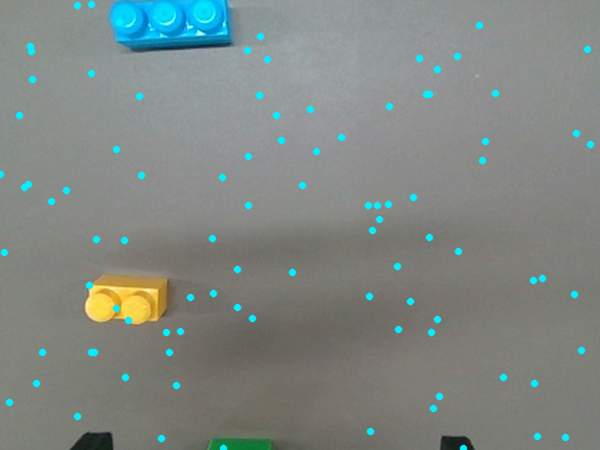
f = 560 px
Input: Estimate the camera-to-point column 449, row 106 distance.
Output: about 0.517 meters
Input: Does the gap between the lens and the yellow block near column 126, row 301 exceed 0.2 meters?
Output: yes
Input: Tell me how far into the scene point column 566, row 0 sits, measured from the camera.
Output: about 0.502 meters
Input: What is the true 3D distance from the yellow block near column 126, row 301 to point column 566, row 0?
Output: about 0.481 meters
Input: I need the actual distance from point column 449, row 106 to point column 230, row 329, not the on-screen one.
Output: about 0.301 meters
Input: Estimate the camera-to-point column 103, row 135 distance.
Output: about 0.517 meters
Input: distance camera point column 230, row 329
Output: about 0.549 meters
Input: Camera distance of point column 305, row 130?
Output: about 0.519 meters
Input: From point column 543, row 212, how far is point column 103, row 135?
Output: about 0.426 meters
